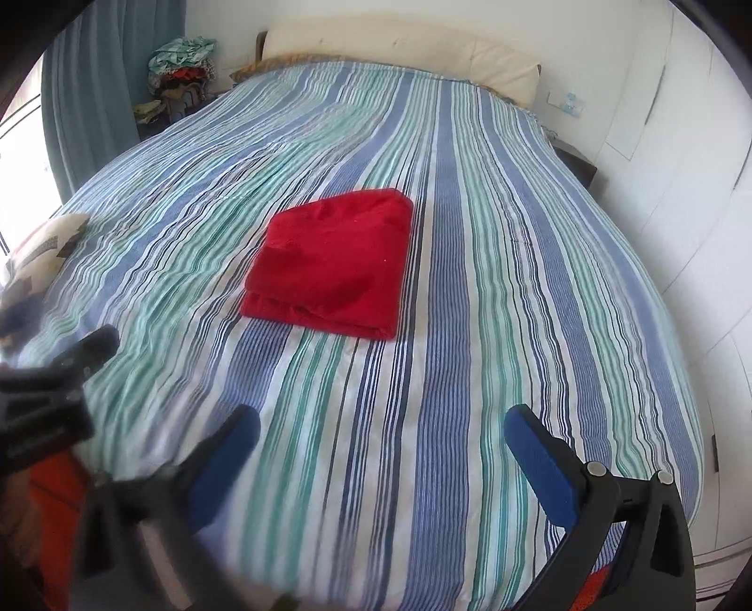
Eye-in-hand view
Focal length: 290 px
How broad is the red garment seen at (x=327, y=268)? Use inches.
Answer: 6.7
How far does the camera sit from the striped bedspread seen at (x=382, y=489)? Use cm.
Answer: 21.6
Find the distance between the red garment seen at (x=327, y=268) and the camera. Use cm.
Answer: 31.3
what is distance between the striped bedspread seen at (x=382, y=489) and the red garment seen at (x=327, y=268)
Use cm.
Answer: 23.0
